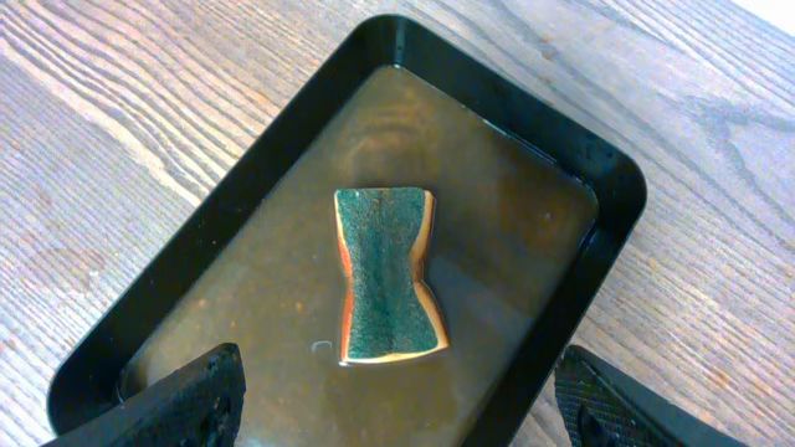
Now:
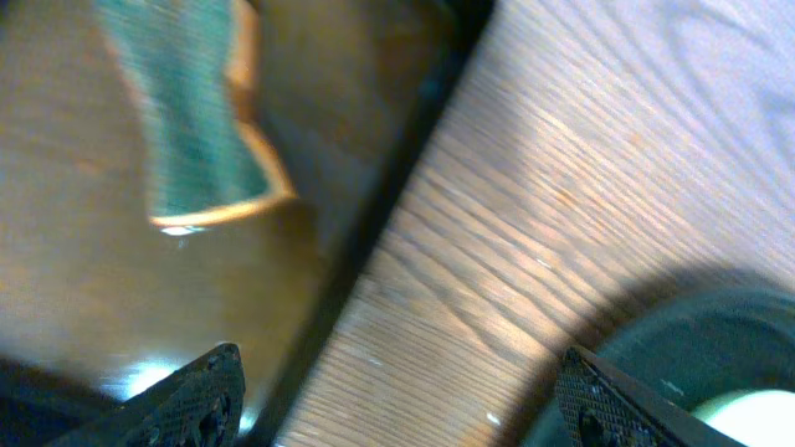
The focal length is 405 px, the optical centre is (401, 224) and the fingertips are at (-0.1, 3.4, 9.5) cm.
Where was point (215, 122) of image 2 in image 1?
[398, 284]
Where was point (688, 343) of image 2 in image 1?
out of view
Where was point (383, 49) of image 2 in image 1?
[532, 223]
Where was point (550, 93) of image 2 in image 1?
[697, 268]
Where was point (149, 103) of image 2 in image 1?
[355, 267]
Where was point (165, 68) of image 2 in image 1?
[369, 242]
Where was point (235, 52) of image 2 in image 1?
[420, 231]
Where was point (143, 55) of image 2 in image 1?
[356, 232]
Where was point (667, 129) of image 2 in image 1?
out of view
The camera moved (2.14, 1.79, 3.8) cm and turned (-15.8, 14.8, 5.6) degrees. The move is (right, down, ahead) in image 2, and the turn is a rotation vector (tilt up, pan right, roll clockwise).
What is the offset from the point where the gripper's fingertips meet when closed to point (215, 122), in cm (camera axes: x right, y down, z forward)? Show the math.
Match in image 1: (398, 284)
Lens distortion: small
Without the rotation = (398, 284) rotated by (15.8, -14.8, -5.6) degrees = (291, 177)
Shift in x = 291 - 215 = 76 px
Pixels from centre = 291 - 401 = -110 px
Depth = (focal length * move right - pixels from centre * move ahead) / shift = (405 * 2.14 - (-110) * 3.8) / 76 = (866.7 - (-418)) / 76 = 1284.7 / 76 = 16.9 cm
Right of the camera = (x - centre x) * depth / focal length = (215 - 401) * 16.9 / 405 = -7.8 cm
Down from the camera = (y - centre y) * depth / focal length = (122 - 224) * 16.9 / 405 = -4.3 cm
From the fingertips = (right, down, depth) - fingertips = (-7.8, -4.3, 16.9) - (-0.1, 3.4, 9.5) = (-7.7, -7.7, 7.4) cm
Is that point where the fingertips would close? no
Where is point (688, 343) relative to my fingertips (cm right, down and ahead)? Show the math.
Match in image 1: out of view, so can't triangulate
Depth: about 26.8 cm
Right of the camera: about 19.3 cm
Down from the camera: about 8.0 cm
From the fingertips = (right, down, depth) - fingertips = (19.3, 8.0, 26.8) - (-0.1, 3.4, 9.5) = (19.4, 4.6, 17.3) cm
Is that point where the fingertips would close? no
